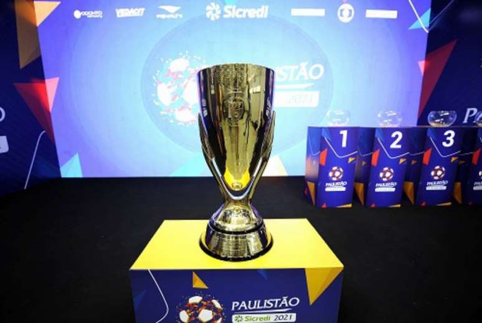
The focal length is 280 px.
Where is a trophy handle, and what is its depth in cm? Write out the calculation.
Location: (210, 157)
Endpoints: (197, 114), (225, 200)
Apparent span = √((225 - 197)² + (200 - 114)²) = 90 px
Actual span ≈ 25.3 cm
Depth = focal length · actual span / apparent span = 280 · 25.3 / 90 = 78.7 cm
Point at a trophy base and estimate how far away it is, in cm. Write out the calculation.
Location: (236, 243)
Endpoints: (199, 244), (272, 243)
Apparent span = √((272 - 199)² + (244 - 243)²) = 73 px
Actual span ≈ 19.8 cm
Depth = focal length · actual span / apparent span = 280 · 19.8 / 73 = 75.9 cm
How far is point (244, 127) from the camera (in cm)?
71.5
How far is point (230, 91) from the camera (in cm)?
68.1
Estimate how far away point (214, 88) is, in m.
0.69
